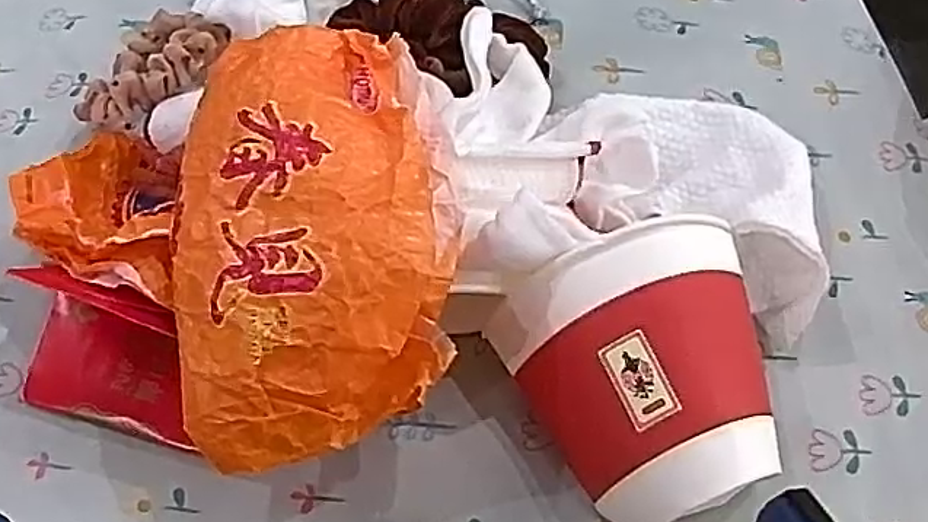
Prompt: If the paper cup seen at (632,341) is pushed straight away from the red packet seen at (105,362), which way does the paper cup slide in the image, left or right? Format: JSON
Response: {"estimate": "right"}

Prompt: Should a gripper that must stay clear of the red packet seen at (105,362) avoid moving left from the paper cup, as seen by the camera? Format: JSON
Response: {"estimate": "yes"}

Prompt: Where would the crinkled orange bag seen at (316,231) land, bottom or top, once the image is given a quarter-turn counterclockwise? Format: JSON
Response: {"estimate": "bottom"}

